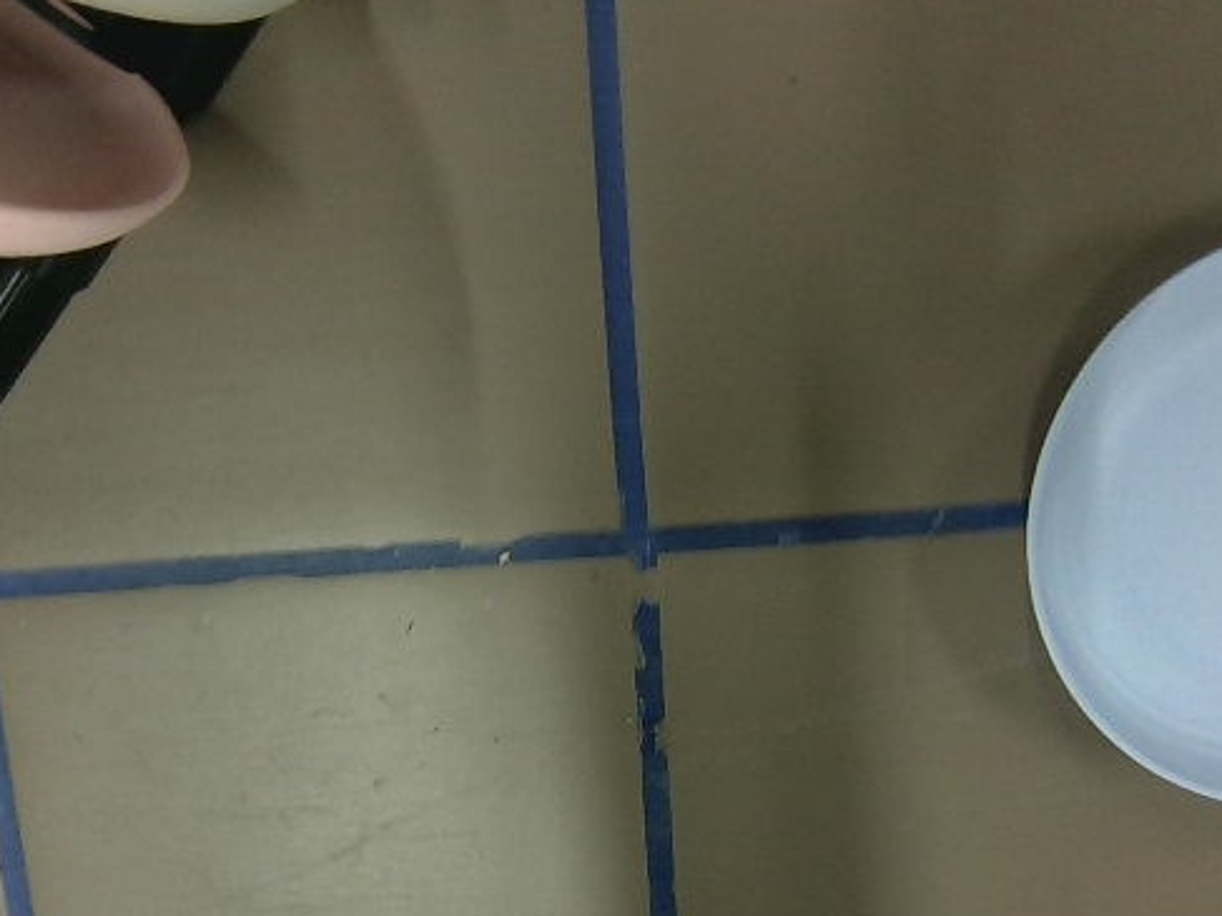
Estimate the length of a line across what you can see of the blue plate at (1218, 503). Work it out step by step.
True span ≈ 18.0 cm
Edges: (1191, 264), (1191, 791)
Apparent span = 791 - 264 = 527 px
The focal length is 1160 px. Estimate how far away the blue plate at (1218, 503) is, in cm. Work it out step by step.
Depth = focal length * true span / apparent span = 1160 * 18.0 / 527 = 39.6 cm
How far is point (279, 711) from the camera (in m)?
0.42
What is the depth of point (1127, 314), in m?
0.39
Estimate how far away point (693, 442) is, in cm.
40.7
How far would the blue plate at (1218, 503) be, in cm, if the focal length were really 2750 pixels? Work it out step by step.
Depth = focal length * true span / apparent span = 2750 * 18.0 / 527 = 93.9 cm
